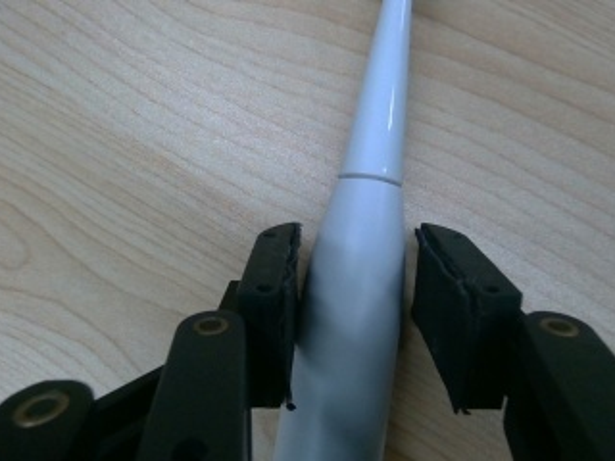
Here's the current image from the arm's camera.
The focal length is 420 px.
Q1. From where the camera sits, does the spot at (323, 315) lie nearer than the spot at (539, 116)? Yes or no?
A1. yes

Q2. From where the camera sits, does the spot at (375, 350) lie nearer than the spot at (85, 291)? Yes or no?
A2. yes

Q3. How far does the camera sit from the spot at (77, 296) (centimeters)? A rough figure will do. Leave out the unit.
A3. 12

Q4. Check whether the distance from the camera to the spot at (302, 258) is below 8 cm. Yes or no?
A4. no

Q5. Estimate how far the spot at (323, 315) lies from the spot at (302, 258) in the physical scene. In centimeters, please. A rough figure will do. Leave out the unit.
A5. 3

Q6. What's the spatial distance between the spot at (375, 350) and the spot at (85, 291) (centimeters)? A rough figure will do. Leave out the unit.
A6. 9

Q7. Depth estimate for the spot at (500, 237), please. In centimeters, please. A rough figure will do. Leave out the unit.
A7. 11

